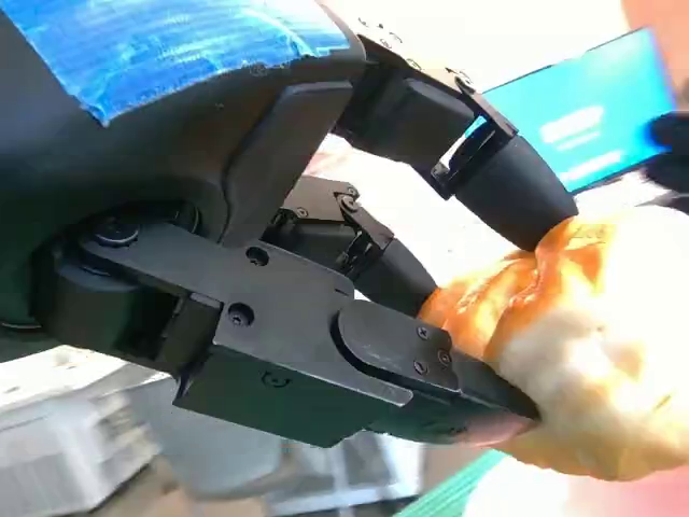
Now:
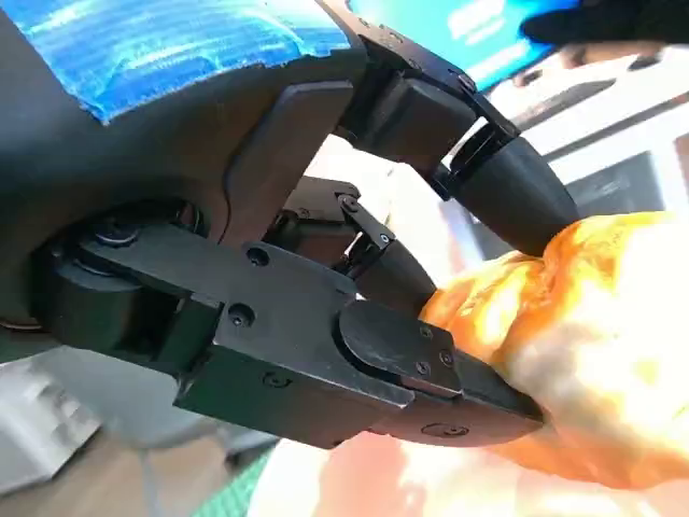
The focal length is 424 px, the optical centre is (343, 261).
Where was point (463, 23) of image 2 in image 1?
[555, 131]
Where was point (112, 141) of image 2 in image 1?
on the gripper
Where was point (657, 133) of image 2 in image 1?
out of view
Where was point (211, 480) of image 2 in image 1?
out of view
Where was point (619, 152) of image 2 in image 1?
out of view
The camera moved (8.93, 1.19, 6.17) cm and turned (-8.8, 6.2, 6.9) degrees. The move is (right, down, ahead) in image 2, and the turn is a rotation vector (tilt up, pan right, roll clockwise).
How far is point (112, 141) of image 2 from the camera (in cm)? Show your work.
In image 1: it moves with the camera, so can't triangulate
Estimated depth ≈ 5.3 cm
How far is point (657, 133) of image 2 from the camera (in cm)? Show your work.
In image 1: out of view, so can't triangulate
Estimated depth ≈ 84.0 cm
